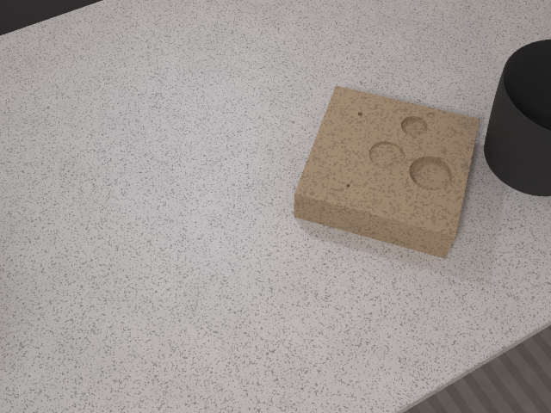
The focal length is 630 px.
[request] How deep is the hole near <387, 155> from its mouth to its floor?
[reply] 5 mm
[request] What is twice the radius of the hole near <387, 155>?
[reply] 47 mm
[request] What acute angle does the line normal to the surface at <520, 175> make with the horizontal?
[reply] 7°
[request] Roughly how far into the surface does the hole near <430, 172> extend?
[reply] 12 mm
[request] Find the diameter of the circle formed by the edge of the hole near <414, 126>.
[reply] 35 mm
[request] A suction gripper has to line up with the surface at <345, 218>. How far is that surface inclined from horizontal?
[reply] 90°
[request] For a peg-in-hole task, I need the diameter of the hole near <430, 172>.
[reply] 54 mm
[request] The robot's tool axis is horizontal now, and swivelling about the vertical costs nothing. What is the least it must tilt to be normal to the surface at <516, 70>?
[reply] 4°
